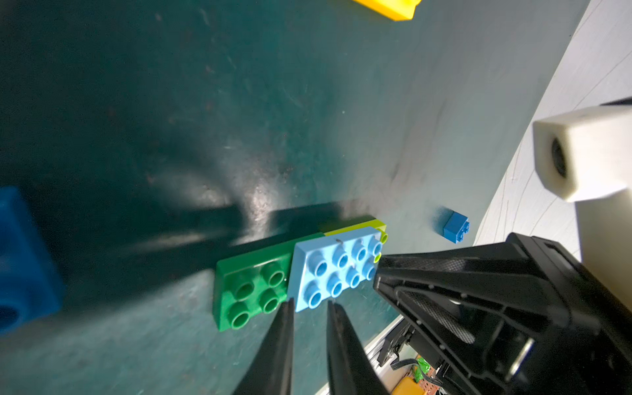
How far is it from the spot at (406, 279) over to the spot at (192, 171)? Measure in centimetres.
~13.2 cm
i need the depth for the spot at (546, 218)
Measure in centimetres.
~52.0 cm
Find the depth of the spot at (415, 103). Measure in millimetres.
~147 mm
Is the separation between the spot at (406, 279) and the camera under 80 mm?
No
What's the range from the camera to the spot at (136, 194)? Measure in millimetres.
~68 mm
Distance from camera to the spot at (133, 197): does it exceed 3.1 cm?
Yes
